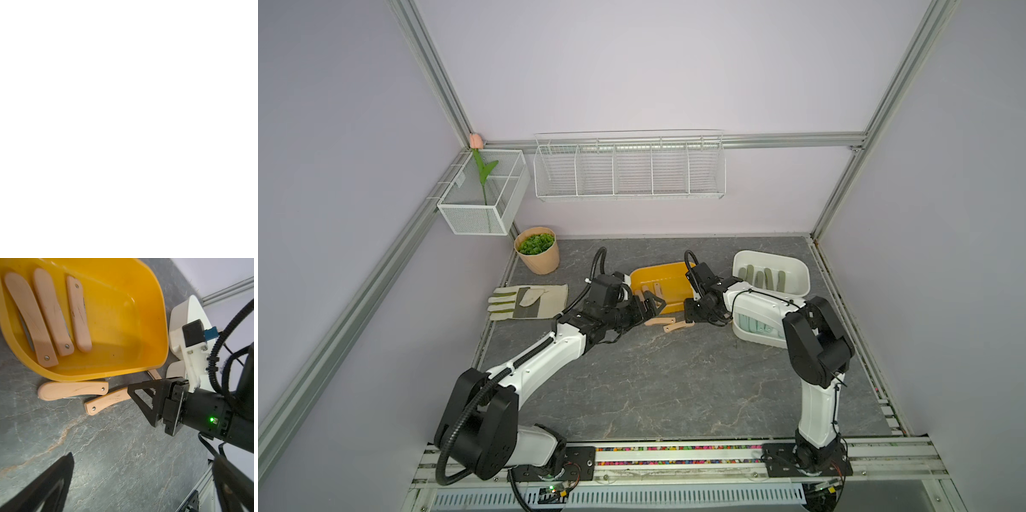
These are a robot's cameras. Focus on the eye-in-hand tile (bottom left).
the yellow box near (x=131, y=324) offset from the gripper tips along pointing direction: 0.26 meters
offset from gripper axis to the yellow box near (x=131, y=324): Left by 0.01 meters; up by 0.06 meters
